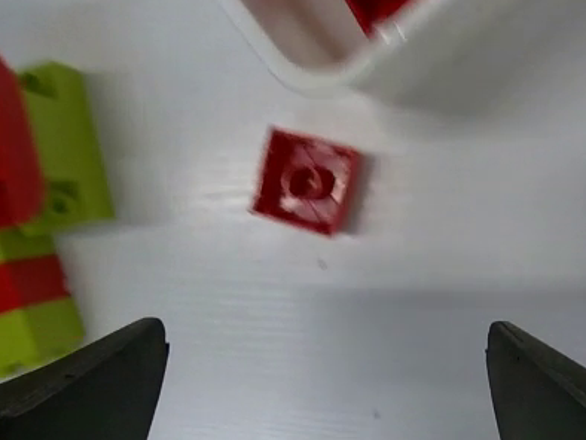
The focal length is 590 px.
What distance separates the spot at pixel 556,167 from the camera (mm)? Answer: 201
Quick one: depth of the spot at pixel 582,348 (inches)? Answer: 7.8
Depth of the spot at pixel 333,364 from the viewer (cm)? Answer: 22.5
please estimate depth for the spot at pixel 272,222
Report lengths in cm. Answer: 23.1
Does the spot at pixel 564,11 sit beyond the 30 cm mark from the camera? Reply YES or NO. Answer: NO.
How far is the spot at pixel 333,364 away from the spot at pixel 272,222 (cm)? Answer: 6.1
